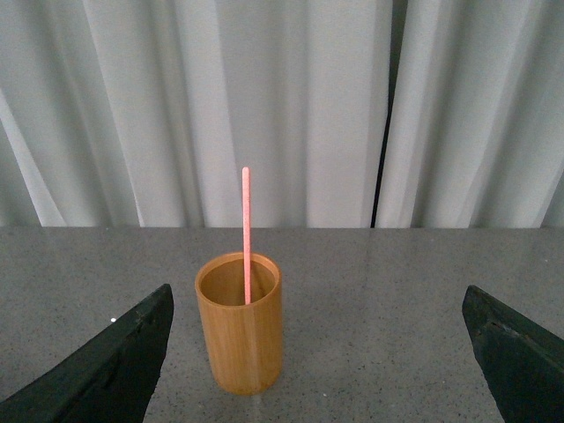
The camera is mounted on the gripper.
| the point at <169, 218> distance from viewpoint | 25.8 in |
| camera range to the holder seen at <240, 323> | 12.1 in |
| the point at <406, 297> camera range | 19.3 in |
